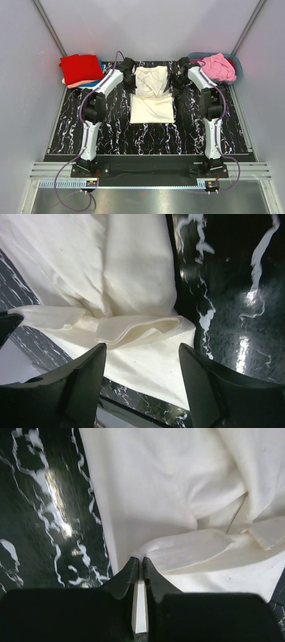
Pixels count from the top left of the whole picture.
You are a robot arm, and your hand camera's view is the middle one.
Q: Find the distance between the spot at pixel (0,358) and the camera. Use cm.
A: Depth: 67.1 centimetres.
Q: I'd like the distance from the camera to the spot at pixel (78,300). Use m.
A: Estimated at 0.234 metres.
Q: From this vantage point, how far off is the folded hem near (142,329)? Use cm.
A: 17.1 centimetres from the camera.
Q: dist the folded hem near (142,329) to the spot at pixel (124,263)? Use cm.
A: About 6.3 centimetres, straight-line.
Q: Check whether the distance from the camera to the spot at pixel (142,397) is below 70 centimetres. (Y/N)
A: Y
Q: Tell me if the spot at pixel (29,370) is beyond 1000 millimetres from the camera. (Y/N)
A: N
